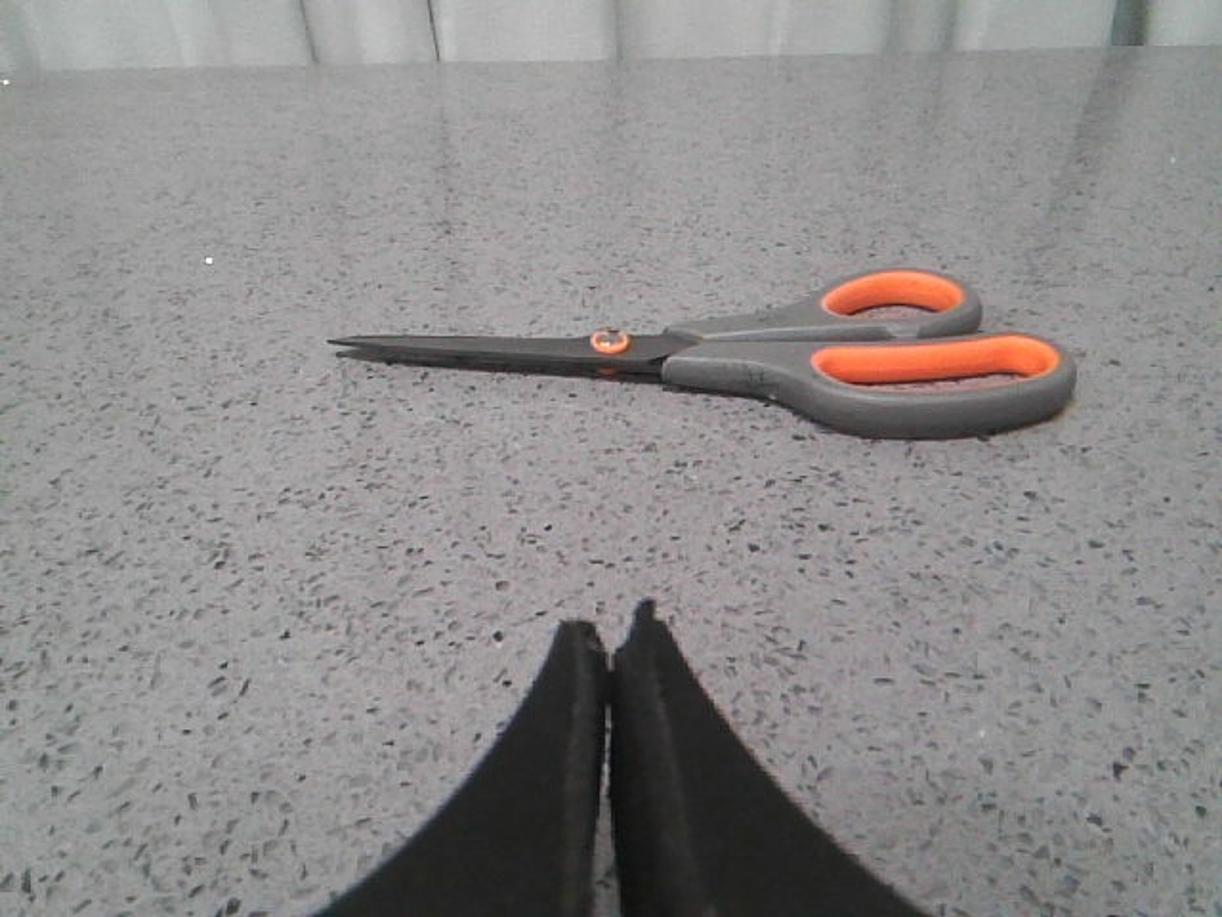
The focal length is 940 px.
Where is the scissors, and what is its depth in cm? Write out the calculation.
Location: (867, 371)
Endpoints: (348, 352), (1066, 352)
Size in pixels = 1066 - 348 = 718 px
Physical size ~ 19.5 cm
Depth = focal length * physical size / size in pixels = 940 * 19.5 / 718 = 25.5 cm
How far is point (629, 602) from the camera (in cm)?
18.7
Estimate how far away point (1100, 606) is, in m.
0.185
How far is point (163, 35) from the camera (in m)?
0.531
